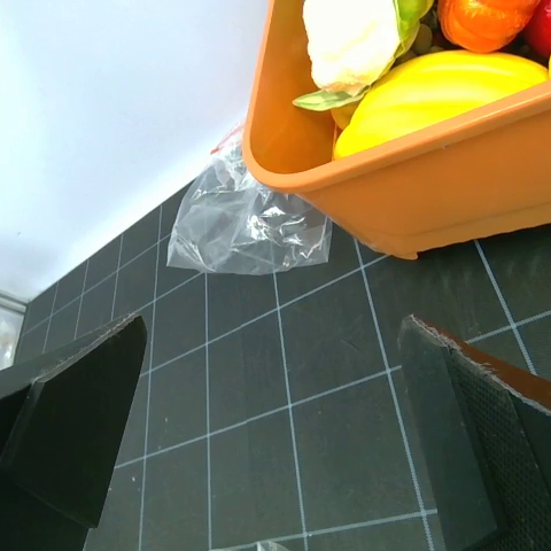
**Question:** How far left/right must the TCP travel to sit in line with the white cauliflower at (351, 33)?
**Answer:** right by 0.055 m

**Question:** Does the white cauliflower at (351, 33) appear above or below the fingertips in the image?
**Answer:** above

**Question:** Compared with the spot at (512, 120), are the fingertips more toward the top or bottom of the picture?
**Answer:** bottom

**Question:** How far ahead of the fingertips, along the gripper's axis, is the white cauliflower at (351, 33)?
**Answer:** about 0.262 m

